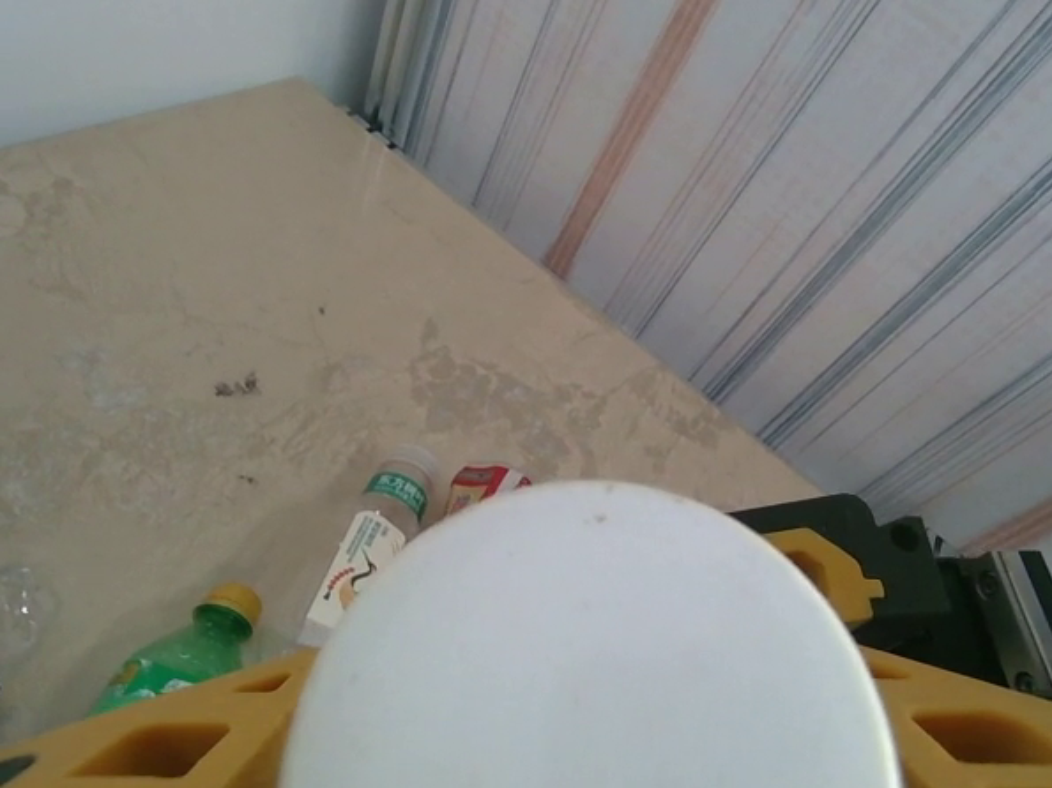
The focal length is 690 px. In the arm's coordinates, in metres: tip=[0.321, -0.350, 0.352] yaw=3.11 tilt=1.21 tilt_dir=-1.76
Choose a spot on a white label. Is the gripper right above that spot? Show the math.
White label: pixel (372, 545)
Where the gripper would land: (564, 670)
Gap right in the image ~ -0.006 m
Gap up in the image ~ 0.163 m
Image right, in the arm's axes = (cos(yaw), sin(yaw)) = (cos(3.11), sin(3.11)) = (-1.000, 0.032)
Image up, in the arm's axes = (-sin(yaw), cos(yaw)) = (-0.032, -1.000)
Move = gap right * image right + gap up * image up = -0.006 * (-1.000, 0.032) + 0.163 * (-0.032, -1.000) = (0.001, -0.163) m
Goal = tip + move = (0.321, -0.350) + (0.001, -0.163) = (0.322, -0.513) m
Distance to move = sqrt(0.001**2 + (-0.163)**2) = 0.163 m
Lined up (within 0.02 m)? 0.163 >= 0.02, so no
